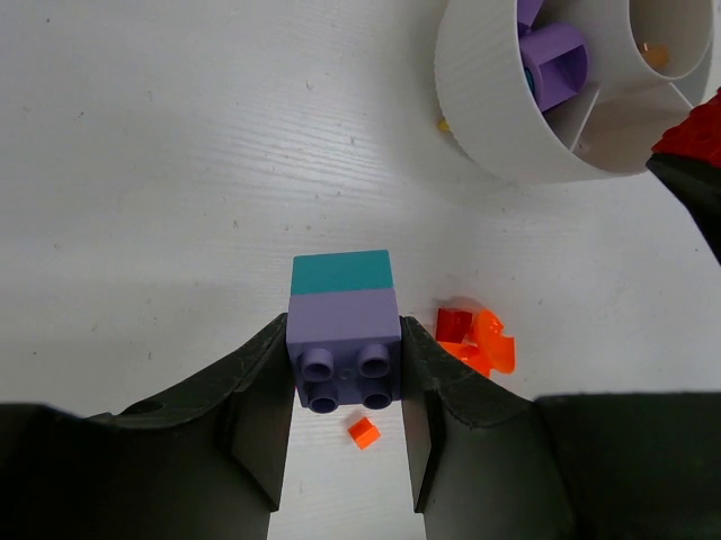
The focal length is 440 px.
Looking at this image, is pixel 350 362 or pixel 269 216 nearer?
pixel 350 362

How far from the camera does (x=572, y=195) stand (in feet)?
1.153

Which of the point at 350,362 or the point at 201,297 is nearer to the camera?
the point at 350,362

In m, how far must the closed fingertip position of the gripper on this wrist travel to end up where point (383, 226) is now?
0.151

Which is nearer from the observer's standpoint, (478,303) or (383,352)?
(383,352)

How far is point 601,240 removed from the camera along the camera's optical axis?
1.211 ft

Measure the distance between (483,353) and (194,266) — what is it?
19.5 centimetres

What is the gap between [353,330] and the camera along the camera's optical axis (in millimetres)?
123

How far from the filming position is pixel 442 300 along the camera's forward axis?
1.033 ft

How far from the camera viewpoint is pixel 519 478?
40mm

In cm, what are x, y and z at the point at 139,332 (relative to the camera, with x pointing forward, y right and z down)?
(24.2, -12.4, 3.1)

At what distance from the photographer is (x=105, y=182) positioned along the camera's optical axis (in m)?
0.228

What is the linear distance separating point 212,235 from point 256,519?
0.616 ft

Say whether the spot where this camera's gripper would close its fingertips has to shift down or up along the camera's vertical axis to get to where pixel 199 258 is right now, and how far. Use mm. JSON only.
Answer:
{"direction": "up", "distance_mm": 26}

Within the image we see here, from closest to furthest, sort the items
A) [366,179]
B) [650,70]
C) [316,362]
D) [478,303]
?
[316,362]
[650,70]
[366,179]
[478,303]

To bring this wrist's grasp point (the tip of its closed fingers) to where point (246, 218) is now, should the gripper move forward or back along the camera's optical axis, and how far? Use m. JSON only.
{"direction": "forward", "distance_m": 0.108}

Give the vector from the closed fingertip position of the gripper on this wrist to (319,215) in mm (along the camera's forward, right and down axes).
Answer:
(125, -22, -54)

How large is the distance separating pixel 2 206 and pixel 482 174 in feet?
0.932

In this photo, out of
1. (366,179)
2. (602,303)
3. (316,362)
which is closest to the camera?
(316,362)

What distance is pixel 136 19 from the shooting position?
0.740ft

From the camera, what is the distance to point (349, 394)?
135 mm

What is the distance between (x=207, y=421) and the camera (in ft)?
0.214

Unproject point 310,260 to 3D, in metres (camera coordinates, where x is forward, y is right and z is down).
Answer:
(0.147, -0.018, -0.005)

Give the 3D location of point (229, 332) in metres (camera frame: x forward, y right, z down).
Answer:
(0.260, -0.080, 0.033)

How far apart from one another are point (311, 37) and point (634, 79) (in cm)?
17.7

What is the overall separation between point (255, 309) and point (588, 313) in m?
0.278
